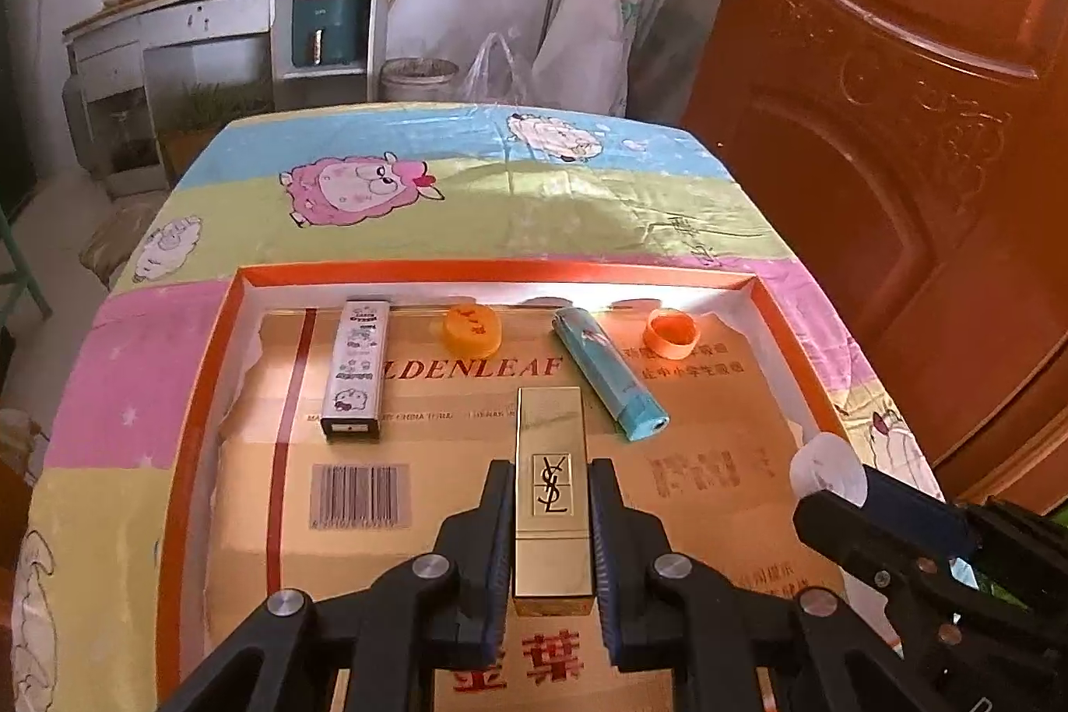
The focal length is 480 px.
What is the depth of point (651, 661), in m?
0.066
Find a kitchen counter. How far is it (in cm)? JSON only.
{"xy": [231, 1], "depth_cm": 86.4}
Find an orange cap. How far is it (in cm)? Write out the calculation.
Pixel: (473, 330)
Edges: (439, 331), (502, 331)
Apparent size = 502 − 439 = 63 px
Real size ≈ 3.1 cm
Depth = focal length × real size ÷ apparent size = 480 × 3.1 ÷ 63 = 23.6 cm
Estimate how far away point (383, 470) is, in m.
0.180
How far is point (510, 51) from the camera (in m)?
1.022
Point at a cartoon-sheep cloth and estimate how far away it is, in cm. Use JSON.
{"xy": [372, 180], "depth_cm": 33.0}
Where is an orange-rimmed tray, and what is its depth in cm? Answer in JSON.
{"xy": [212, 370], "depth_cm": 17.2}
